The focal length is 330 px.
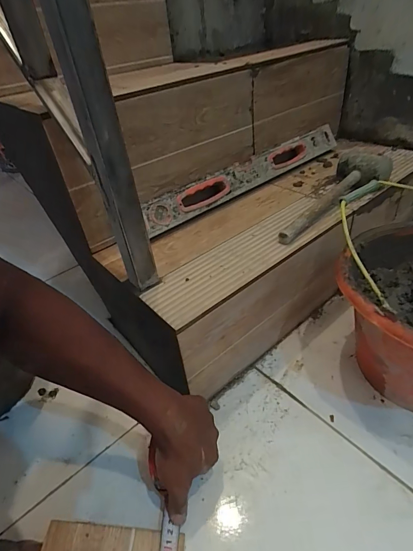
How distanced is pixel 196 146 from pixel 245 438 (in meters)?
0.503

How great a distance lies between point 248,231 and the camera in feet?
1.893

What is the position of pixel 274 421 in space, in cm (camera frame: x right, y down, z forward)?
(10.4, 22.5, 51.4)

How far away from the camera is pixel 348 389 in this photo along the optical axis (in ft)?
1.778

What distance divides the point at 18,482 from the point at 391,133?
1039 mm

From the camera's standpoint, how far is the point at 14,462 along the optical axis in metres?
0.508

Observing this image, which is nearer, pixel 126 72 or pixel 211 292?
pixel 211 292

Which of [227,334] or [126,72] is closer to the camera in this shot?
[227,334]

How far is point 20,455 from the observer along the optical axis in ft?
1.689

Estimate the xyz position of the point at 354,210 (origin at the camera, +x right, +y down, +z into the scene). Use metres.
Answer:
(0.272, -0.120, 0.614)

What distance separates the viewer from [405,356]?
1.416 feet

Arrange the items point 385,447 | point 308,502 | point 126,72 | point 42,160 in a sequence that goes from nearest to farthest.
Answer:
point 308,502 → point 385,447 → point 42,160 → point 126,72

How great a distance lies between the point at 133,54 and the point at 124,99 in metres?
0.277

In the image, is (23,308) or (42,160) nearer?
(23,308)

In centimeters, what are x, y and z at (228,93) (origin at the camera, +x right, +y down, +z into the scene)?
(4.1, -33.6, 61.9)

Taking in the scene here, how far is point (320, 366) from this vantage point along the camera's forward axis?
584 mm

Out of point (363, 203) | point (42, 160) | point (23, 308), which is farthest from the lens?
point (363, 203)

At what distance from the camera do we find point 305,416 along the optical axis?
0.514 metres

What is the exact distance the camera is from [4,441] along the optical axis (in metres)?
0.539

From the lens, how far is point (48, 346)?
1.103ft

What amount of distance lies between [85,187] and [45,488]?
43.8 cm

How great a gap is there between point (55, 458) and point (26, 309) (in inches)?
12.04

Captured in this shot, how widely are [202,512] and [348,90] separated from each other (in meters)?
0.961
